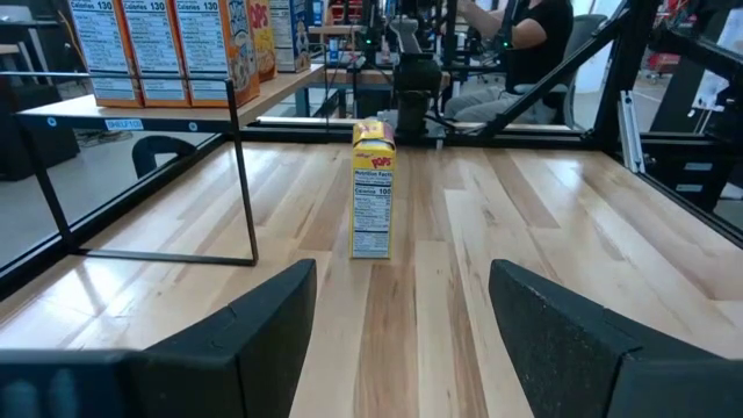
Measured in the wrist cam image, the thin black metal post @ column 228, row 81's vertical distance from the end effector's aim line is 51 mm up.
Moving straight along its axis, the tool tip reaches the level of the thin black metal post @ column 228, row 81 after 225 mm.
